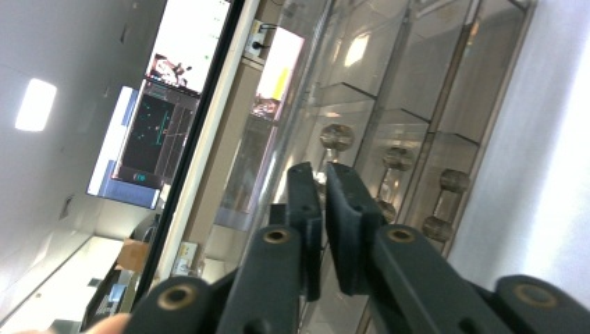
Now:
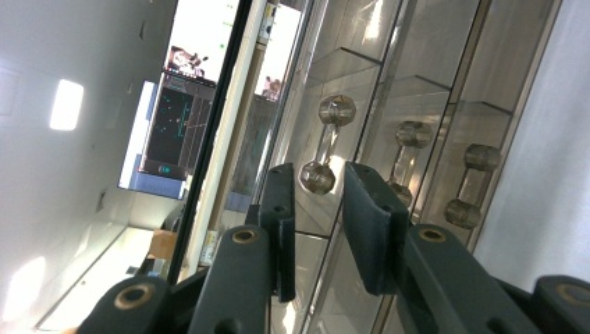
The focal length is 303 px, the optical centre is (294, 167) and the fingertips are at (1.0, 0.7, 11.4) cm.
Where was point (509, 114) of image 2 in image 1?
[477, 145]
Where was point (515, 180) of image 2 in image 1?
[481, 201]
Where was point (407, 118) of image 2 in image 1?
[393, 144]
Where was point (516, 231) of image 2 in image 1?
[481, 245]
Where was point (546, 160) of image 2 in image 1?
[505, 186]
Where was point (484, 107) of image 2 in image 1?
[457, 138]
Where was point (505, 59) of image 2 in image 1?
[474, 99]
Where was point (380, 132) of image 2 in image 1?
[370, 155]
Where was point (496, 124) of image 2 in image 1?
[466, 153]
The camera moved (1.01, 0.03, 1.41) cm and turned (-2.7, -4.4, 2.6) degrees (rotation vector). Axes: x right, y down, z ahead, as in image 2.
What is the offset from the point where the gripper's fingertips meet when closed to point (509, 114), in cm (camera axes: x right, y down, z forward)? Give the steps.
In image 1: (477, 145)
Lens distortion: small
With the camera's turn undone = (477, 145) rotated by (2.7, 4.4, -2.6) degrees = (510, 120)
Parallax in y = 120 − 114 = 6 px, too small to triangulate
Depth by eye ≈ 13.1 cm
Right of the camera = (x − centre x) × depth ÷ focal length = (509 − 294) × 13.1 ÷ 303 = 9.3 cm
Down from the camera = (y − centre y) × depth ÷ focal length = (114 − 167) × 13.1 ÷ 303 = -2.3 cm
Offset = (right, down, depth) − fingertips = (9.3, -2.3, 13.1) − (1.0, 0.7, 11.4) = (8.3, -3.0, 1.7) cm
Between the fingers? no
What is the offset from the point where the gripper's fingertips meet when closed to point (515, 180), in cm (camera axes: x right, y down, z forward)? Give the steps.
In image 1: (481, 201)
Lens distortion: small
With the camera's turn undone = (481, 201) rotated by (2.7, 4.4, -2.6) degrees = (515, 179)
Parallax in y = 179 − 180 = -1 px, too small to triangulate
Depth by eye ≈ 13.0 cm
Right of the camera = (x − centre x) × depth ÷ focal length = (515 − 294) × 13.0 ÷ 303 = 9.5 cm
Down from the camera = (y − centre y) × depth ÷ focal length = (180 − 167) × 13.0 ÷ 303 = 0.6 cm
Offset = (right, down, depth) − fingertips = (9.5, 0.6, 13.0) − (1.0, 0.7, 11.4) = (8.5, -0.1, 1.6) cm
Between the fingers? no
